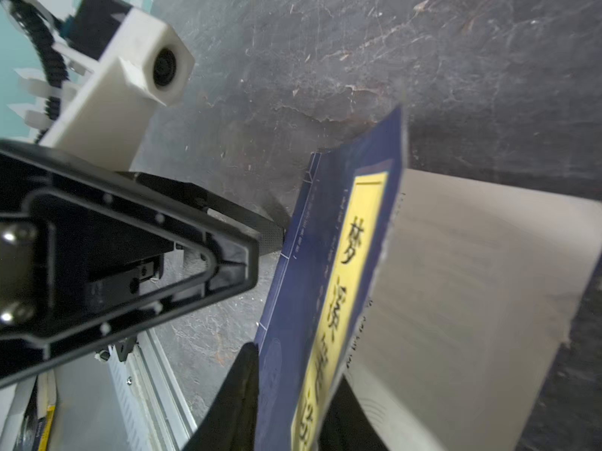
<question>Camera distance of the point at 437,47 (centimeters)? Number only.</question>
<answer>13.2</answer>
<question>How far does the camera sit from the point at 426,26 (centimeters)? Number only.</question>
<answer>13.6</answer>
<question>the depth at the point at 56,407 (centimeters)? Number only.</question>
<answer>53.0</answer>
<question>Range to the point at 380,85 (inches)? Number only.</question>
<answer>5.9</answer>
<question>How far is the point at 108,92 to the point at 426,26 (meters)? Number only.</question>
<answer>0.165</answer>
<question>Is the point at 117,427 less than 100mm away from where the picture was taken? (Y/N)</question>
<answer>N</answer>
